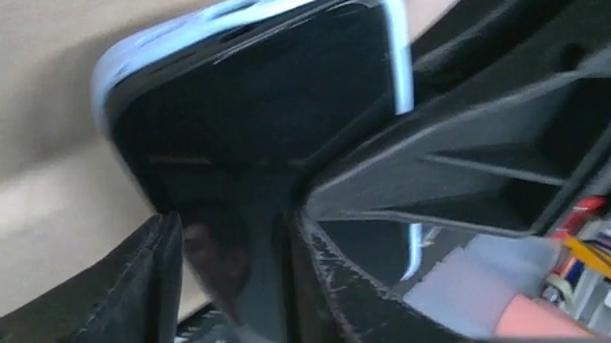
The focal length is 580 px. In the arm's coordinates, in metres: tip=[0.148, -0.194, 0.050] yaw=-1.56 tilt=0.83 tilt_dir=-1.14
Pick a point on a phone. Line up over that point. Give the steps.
Phone: pixel (255, 85)
Where the gripper would land: (208, 206)
Gap right in the image ~ 0.009 m
Gap up in the image ~ 0.036 m
Image right, in the arm's axes = (cos(yaw), sin(yaw)) = (cos(-1.56), sin(-1.56)) = (0.011, -1.000)
Image up, in the arm's axes = (-sin(yaw), cos(yaw)) = (1.000, 0.011)
Move = gap right * image right + gap up * image up = 0.009 * (0.011, -1.000) + 0.036 * (1.000, 0.011) = (0.036, -0.009) m
Goal = tip + move = (0.148, -0.194) + (0.036, -0.009) = (0.184, -0.203) m
Length of the move = sqrt(0.036**2 + (-0.009)**2) = 0.037 m
Already lined up (within 0.02 m)? 0.037 >= 0.02, so no
